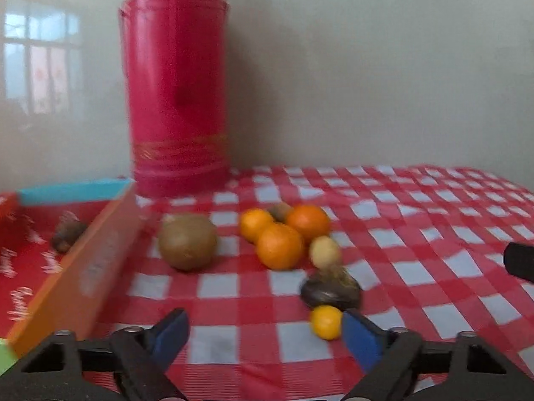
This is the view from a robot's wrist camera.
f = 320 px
(1) If I want a cropped picture showing the dark rough fruit @ x=332, y=286 without the kiwi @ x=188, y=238, should I cut from the right or left side?
Solution: left
(2) If a scanner read the photo column by column starting from the right, which would it reach first: the kiwi or the small pale fruit @ x=325, y=251?
Solution: the small pale fruit
